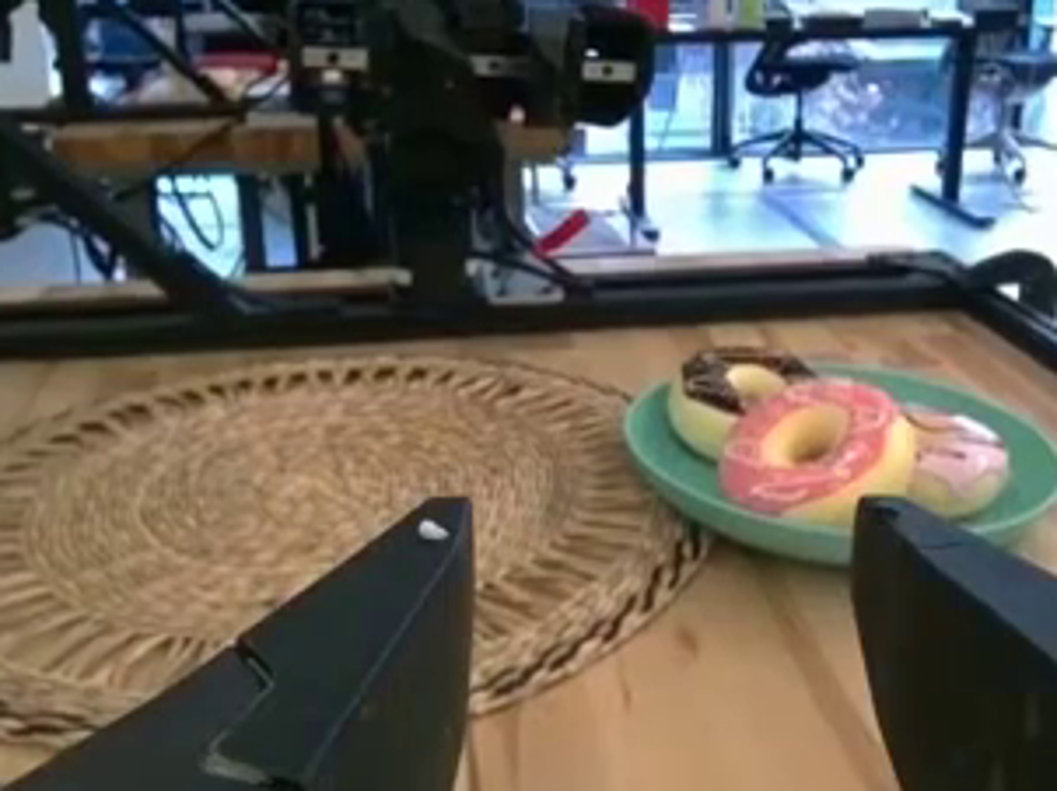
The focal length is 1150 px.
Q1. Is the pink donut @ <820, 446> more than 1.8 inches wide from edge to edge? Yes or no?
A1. yes

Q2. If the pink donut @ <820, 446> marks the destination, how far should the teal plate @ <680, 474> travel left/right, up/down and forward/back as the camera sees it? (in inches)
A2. right: 2.3, up: 0.6, back: 1.1

